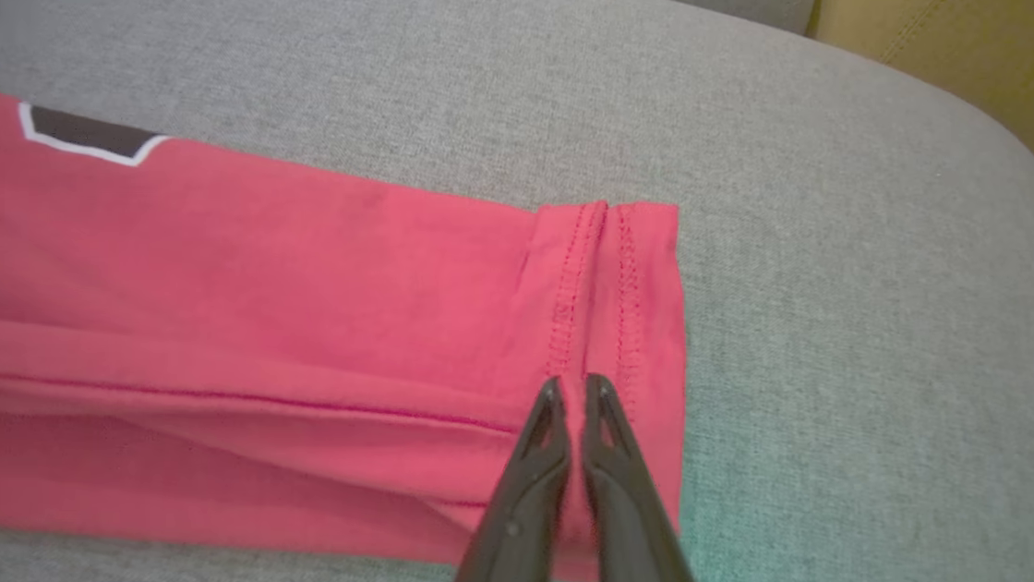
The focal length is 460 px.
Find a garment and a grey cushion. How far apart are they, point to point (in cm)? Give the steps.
Garment: pixel (280, 332), depth ≈ 11.0 cm
Grey cushion: pixel (920, 512), depth ≈ 13.9 cm
Difference across the image ≈ 18.8 cm
Depth difference = 13.9 - 11.0 = 2.9 cm
Straight-line distance = √(difference across the image² + depth difference²) = √(18.8² + 2.9²) = 19.0 cm
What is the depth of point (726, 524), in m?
0.126
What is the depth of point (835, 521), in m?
0.133
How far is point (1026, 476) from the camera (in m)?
0.153
